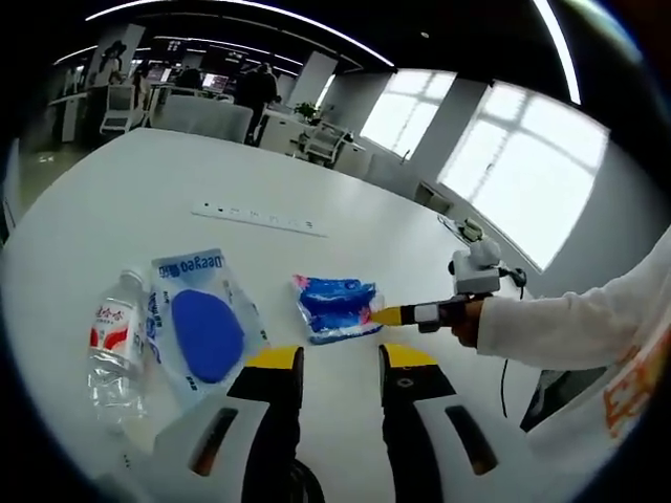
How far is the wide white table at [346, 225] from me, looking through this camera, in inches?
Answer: The depth is 22.7 inches.
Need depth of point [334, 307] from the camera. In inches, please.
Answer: Roughly 11.8 inches from the viewpoint.
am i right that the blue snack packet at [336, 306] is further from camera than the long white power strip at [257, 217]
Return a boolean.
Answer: false
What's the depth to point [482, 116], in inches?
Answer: About 79.1 inches from the camera.
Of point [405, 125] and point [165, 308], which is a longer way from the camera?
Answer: The farther one is point [405, 125].
